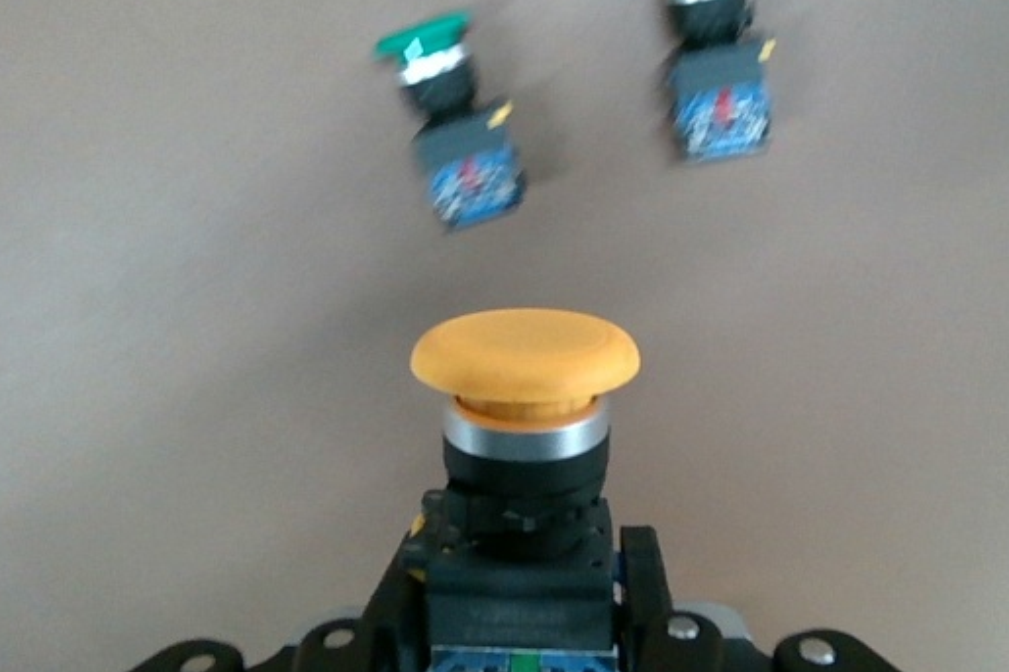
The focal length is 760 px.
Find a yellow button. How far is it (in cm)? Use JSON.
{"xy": [516, 365], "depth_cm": 12.7}
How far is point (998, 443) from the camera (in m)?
0.37
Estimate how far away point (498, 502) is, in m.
0.13
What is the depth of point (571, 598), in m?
0.13
